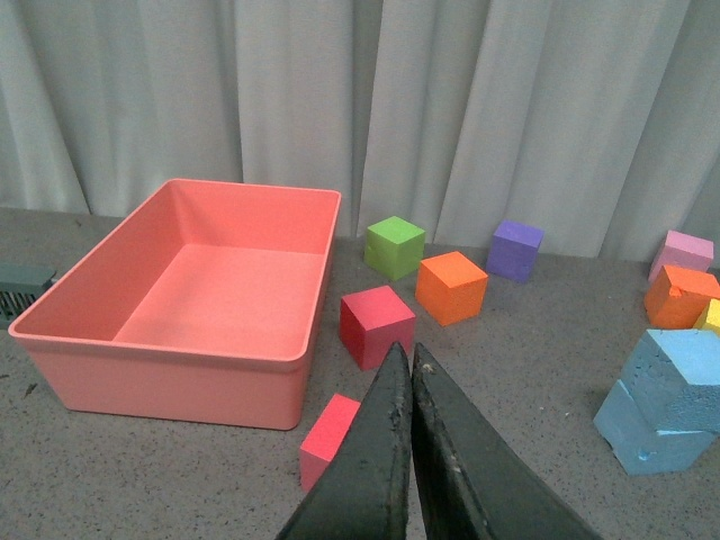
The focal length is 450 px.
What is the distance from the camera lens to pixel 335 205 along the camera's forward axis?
58.8 cm

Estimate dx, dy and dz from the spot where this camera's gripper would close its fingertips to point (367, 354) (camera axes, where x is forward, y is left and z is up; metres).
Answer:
(0.366, 0.002, -0.063)

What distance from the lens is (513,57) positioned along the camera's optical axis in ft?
1.847

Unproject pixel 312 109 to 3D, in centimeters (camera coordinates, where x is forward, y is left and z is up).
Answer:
(62.5, 6.5, 23.3)

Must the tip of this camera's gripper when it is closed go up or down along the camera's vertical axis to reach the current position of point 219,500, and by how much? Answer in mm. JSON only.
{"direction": "down", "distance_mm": 159}

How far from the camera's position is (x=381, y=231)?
24.46 inches

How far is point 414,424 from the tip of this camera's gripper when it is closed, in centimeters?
1.8

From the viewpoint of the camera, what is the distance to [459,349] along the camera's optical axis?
1.700ft

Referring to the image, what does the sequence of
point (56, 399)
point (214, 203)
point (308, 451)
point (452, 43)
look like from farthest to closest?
point (214, 203) > point (452, 43) > point (56, 399) > point (308, 451)

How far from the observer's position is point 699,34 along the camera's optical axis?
0.557 metres

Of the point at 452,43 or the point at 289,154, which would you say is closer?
the point at 452,43

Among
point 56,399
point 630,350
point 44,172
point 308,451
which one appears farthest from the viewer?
point 44,172

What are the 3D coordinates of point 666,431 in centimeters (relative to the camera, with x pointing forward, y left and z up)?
(36.0, -24.9, -12.5)

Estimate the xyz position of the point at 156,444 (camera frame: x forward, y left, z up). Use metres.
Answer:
(0.391, 0.177, -0.147)

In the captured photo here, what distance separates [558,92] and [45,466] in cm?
70.5

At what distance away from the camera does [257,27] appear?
57.6cm

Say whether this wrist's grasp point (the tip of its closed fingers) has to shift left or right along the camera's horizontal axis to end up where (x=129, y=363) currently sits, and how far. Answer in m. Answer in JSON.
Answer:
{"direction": "left", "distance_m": 0.195}

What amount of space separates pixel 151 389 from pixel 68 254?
377mm

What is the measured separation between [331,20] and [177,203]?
32.0 centimetres

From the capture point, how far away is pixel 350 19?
22.37 inches

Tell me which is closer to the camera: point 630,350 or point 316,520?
point 316,520

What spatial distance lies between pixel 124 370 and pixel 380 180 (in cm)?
43.3

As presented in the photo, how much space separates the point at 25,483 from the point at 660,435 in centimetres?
51.3

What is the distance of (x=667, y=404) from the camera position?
1.139 feet

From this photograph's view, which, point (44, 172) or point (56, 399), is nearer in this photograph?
point (56, 399)

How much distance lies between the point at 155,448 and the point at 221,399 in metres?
0.073

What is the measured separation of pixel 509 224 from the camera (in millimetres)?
655
